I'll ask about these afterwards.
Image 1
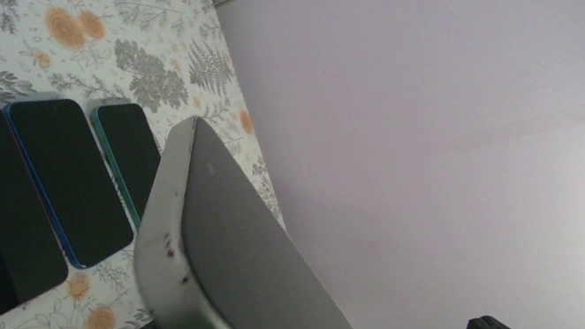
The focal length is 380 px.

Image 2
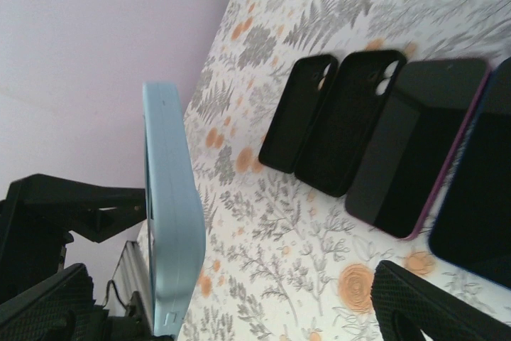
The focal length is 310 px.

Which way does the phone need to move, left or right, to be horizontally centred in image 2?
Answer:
Left.
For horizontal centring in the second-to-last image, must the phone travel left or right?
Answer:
Right.
